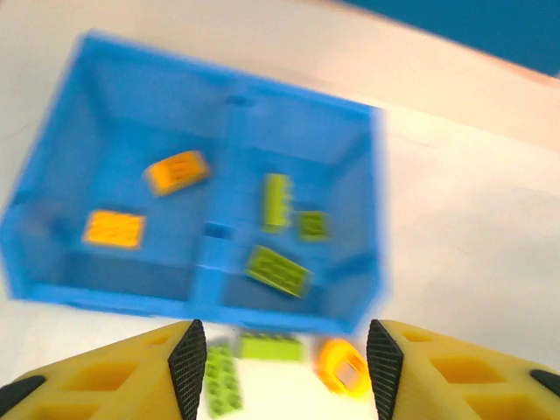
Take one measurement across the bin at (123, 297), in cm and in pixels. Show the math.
Physical size ≈ 30.3 cm
Opposite edges: (27, 162), (381, 215)
Size in pixels = sqrt((381 - 27)^2 + (215 - 162)^2) = 358 px
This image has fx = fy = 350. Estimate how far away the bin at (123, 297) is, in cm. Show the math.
Depth = focal length * physical size / size in pixels = 350 * 30.3 / 358 = 29.6 cm
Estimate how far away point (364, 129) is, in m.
0.384
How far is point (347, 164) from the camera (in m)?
0.411
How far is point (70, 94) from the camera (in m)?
0.294
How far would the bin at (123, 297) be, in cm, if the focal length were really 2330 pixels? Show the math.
Depth = focal length * physical size / size in pixels = 2330 * 30.3 / 358 = 197.2 cm
